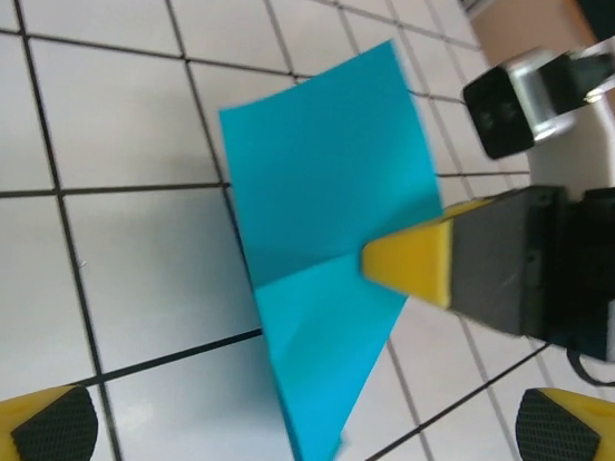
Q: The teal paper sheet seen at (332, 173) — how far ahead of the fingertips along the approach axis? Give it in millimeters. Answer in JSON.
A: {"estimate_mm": 124}
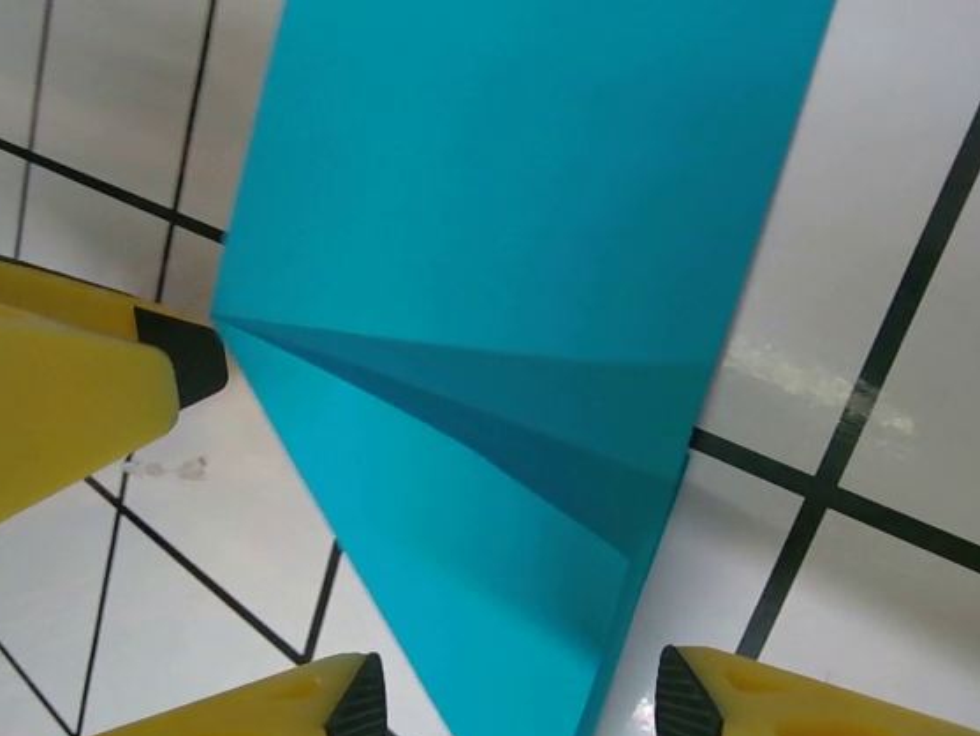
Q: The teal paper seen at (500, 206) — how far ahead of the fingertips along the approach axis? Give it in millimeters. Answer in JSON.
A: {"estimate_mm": 86}
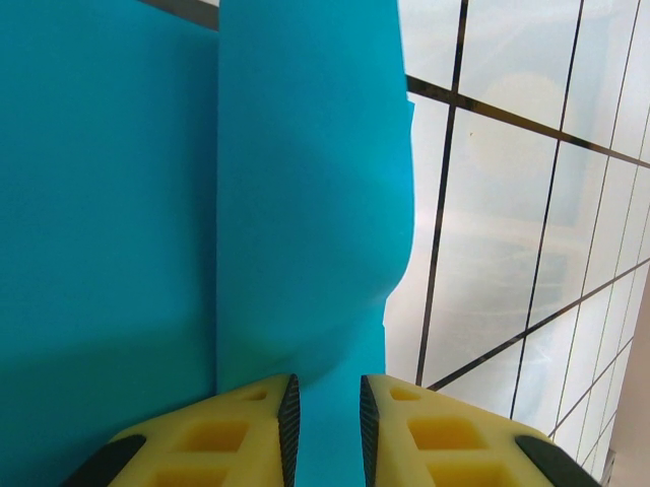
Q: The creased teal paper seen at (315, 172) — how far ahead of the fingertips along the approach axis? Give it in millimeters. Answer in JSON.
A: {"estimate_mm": 13}
